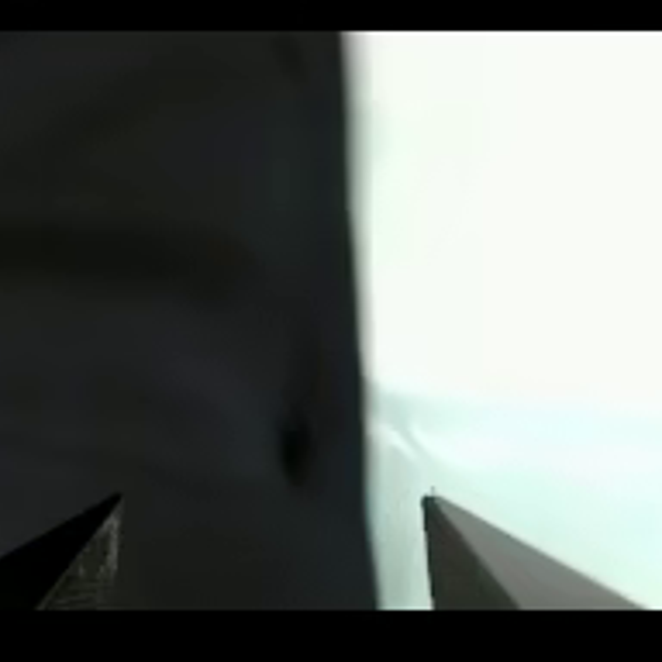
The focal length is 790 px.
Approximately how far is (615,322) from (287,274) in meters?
0.09

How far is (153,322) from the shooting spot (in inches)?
10.17

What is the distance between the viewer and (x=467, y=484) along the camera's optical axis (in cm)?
25.2

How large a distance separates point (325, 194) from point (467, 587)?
0.354 feet

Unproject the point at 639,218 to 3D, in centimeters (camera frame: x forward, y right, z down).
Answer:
(19.4, 7.2, -2.6)

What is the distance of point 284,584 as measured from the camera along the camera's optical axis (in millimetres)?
303

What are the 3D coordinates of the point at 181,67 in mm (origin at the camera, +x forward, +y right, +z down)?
(211, -40, -70)

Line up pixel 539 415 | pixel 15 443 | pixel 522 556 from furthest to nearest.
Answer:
pixel 15 443
pixel 539 415
pixel 522 556

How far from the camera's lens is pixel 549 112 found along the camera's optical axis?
189 millimetres

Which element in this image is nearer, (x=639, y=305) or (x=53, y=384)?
(x=639, y=305)

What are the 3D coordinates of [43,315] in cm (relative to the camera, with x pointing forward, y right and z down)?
(27.4, -10.2, -0.6)

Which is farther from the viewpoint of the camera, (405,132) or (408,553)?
(408,553)

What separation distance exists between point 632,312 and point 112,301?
158 mm

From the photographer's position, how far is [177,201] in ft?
0.76

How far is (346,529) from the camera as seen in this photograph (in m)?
0.28

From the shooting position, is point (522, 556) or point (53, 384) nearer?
point (522, 556)

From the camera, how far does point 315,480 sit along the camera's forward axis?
0.27 metres

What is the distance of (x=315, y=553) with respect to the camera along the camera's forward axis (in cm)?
28.9

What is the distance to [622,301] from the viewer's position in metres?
0.20

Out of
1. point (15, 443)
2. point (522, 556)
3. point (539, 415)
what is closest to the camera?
point (522, 556)

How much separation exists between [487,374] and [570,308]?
0.03m

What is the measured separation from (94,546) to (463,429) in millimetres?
120

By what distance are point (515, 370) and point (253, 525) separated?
4.78 inches
